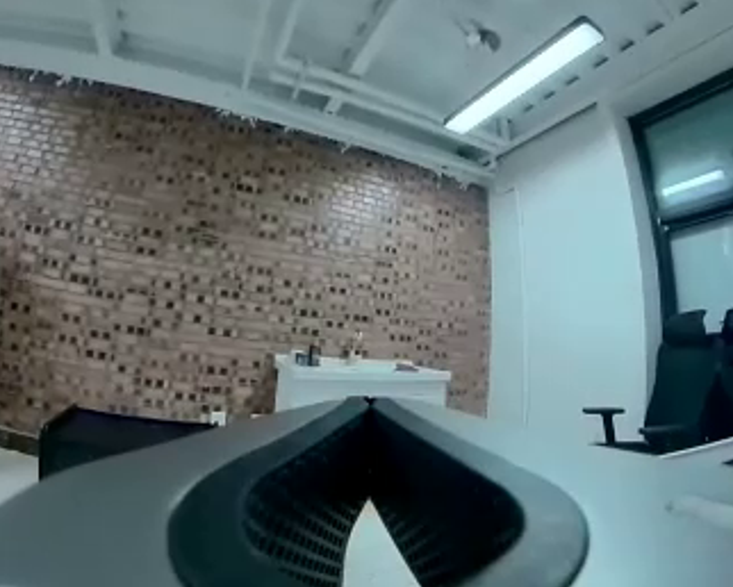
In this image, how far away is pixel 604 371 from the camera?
1978 millimetres

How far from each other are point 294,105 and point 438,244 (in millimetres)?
1595

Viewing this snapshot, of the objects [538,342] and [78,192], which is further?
[538,342]

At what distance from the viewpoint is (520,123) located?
258.1 centimetres

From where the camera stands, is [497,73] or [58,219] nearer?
[58,219]

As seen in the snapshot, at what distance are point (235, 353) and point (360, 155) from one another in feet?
5.714

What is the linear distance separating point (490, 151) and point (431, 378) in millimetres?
1973

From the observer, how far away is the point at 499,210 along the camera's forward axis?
2.959 m

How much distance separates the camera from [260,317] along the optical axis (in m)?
2.157

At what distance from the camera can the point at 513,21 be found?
1.611 m

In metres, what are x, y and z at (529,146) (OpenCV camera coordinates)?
(1.440, -1.255, 2.654)

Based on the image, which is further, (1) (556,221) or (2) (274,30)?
(1) (556,221)

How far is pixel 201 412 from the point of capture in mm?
1959

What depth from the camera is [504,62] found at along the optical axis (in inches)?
77.36

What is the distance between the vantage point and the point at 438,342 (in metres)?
2.721

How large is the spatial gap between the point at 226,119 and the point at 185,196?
0.655m

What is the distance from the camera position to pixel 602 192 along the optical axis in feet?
6.696

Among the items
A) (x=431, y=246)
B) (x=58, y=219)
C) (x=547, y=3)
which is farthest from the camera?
(x=431, y=246)

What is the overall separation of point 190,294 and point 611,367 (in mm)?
2673

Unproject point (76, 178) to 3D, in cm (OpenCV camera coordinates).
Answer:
(-183.5, -66.0, 169.0)

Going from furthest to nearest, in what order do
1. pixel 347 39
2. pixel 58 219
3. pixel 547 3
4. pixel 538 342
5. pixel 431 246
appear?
pixel 431 246, pixel 538 342, pixel 347 39, pixel 58 219, pixel 547 3

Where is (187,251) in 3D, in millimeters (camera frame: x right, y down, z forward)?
(-1117, -240, 1988)

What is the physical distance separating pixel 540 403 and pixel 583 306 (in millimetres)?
798
